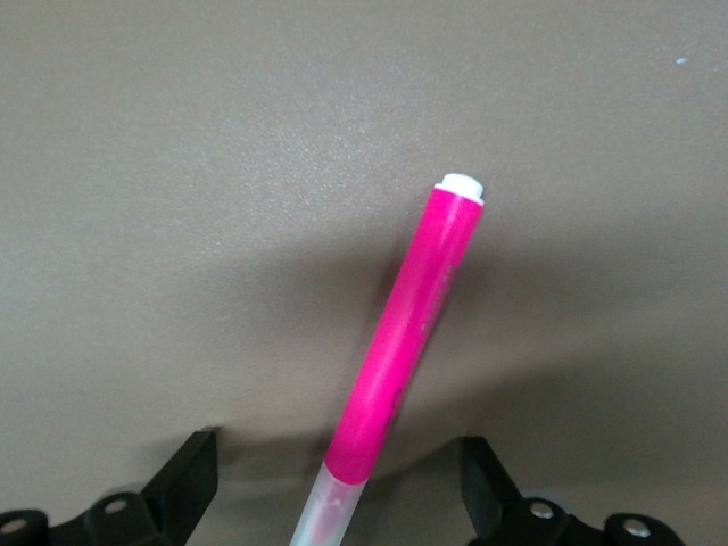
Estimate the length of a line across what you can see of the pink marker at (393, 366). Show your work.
Actual size ≈ 1.4 cm
Edge pixels: (367, 355), (411, 374)
Apparent size = √((411 − 367)² + (374 − 355)²) = 48 px
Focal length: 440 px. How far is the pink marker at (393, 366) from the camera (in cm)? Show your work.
Distance = focal length × actual size ÷ apparent size = 440 × 1.4 ÷ 48 = 12.8 cm
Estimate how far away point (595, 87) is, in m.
0.126
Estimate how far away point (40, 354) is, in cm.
14.7
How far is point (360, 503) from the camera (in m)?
0.146
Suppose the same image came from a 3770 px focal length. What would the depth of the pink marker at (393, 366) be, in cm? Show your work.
Distance = focal length × actual size ÷ apparent size = 3770 × 1.4 ÷ 48 = 110.0 cm
